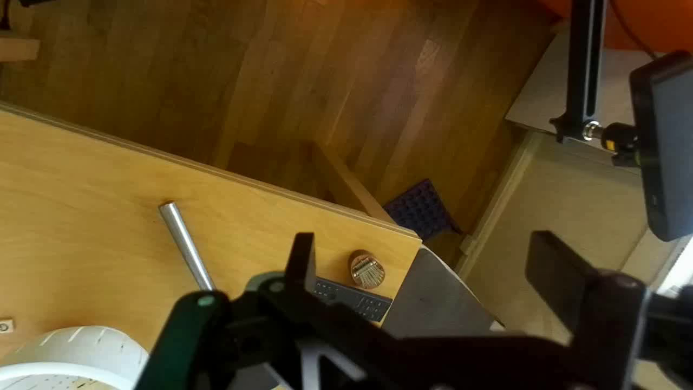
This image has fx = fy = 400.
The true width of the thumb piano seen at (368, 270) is 2 in.
